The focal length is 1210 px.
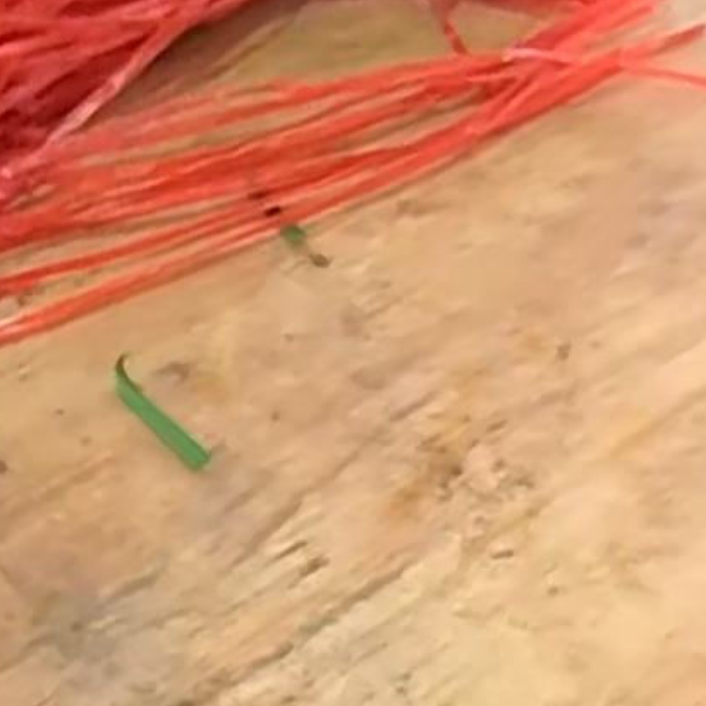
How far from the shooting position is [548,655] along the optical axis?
0.315 meters

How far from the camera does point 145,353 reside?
14.23 inches

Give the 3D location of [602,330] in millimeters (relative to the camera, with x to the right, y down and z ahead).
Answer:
(78, -7, 389)

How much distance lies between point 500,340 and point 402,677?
117 millimetres

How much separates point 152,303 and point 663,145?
0.652 ft

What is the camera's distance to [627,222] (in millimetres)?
421

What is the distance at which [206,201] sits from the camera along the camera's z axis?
404 millimetres

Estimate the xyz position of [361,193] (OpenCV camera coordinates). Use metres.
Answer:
(0.003, -0.055, 0.418)

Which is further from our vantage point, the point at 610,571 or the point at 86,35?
the point at 86,35

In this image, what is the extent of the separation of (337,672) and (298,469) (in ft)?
0.201

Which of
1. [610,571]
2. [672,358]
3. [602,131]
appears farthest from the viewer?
[602,131]

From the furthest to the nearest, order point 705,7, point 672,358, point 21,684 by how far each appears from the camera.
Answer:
1. point 705,7
2. point 672,358
3. point 21,684

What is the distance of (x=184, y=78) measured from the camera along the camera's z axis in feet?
1.445

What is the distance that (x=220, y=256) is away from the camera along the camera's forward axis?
1.291 feet

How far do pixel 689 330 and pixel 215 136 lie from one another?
6.81 inches

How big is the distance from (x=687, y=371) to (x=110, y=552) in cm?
18.3

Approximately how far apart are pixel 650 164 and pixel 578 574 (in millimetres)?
173

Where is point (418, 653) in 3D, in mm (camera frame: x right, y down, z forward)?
(16, 76, 313)

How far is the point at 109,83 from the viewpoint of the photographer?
0.426 metres

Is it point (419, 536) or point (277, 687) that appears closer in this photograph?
point (277, 687)

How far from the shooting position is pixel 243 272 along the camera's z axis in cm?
39.0

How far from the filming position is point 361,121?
43.7 cm

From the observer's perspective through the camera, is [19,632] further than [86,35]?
No
